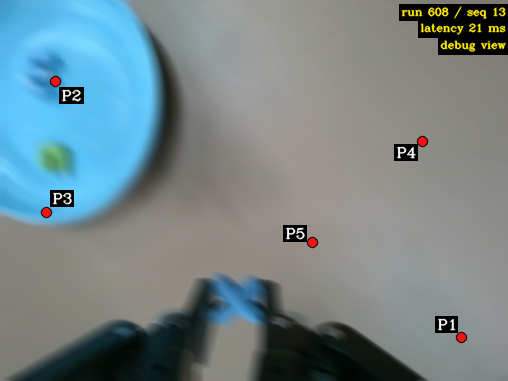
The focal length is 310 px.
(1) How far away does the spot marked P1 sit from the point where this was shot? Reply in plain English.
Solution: 240mm or so.
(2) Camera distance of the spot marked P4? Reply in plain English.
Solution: It's 231mm away.
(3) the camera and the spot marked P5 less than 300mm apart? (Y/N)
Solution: Y
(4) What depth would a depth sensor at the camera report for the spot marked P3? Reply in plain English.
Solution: The depth is 254mm.
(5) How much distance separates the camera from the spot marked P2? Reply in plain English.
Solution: The depth is 258mm.
